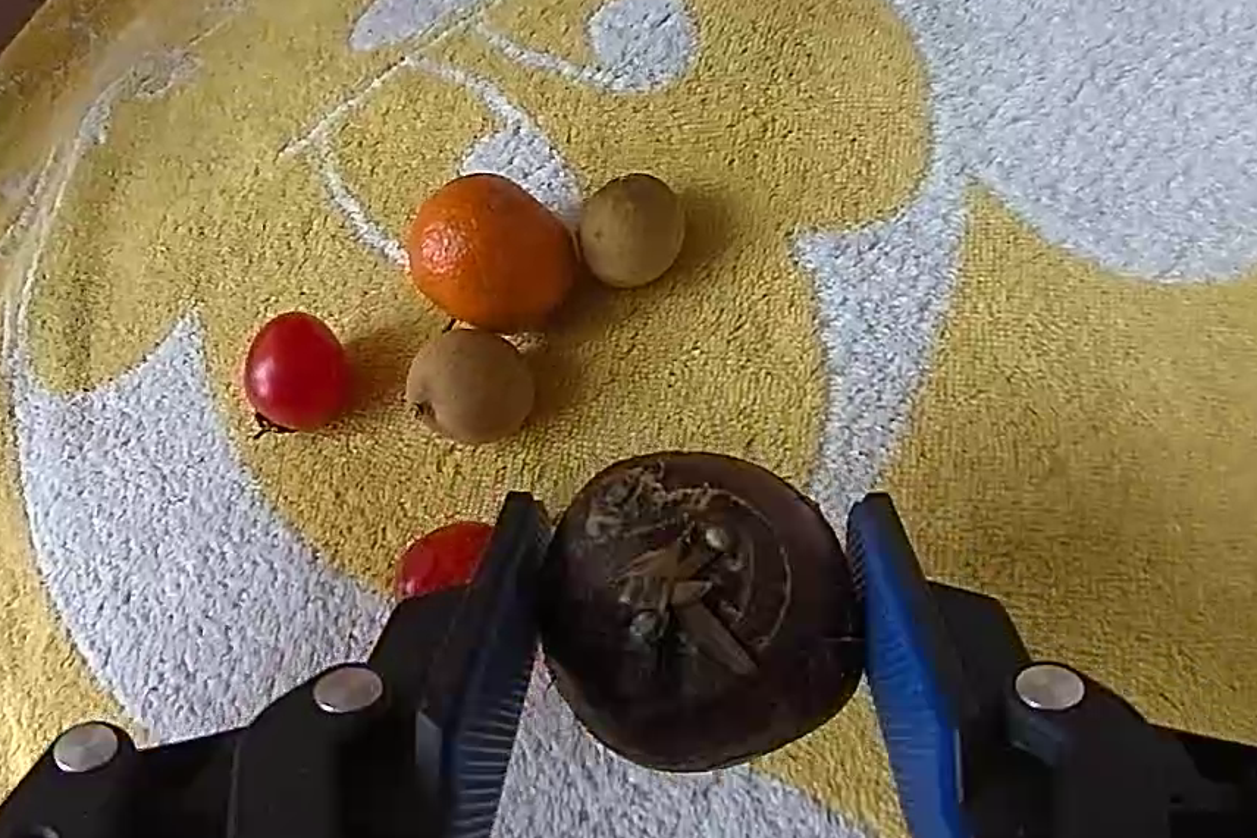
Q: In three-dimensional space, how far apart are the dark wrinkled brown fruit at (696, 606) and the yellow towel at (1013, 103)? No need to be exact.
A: About 17 centimetres
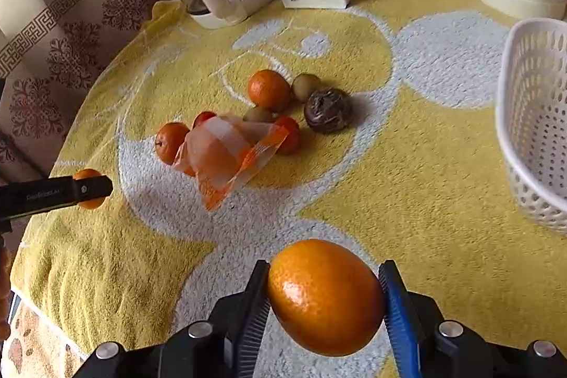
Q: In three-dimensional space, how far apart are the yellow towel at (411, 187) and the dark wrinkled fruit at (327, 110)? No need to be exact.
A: About 9 centimetres
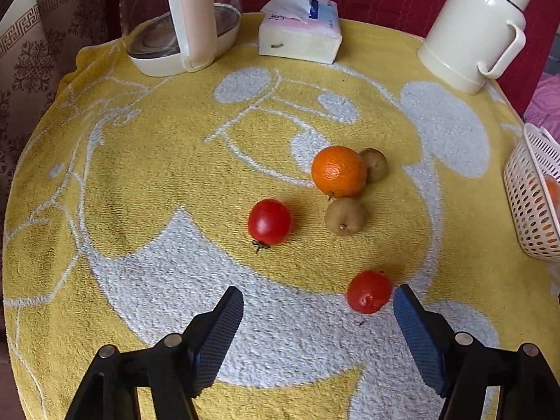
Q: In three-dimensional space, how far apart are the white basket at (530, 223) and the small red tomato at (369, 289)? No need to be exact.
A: About 19 centimetres
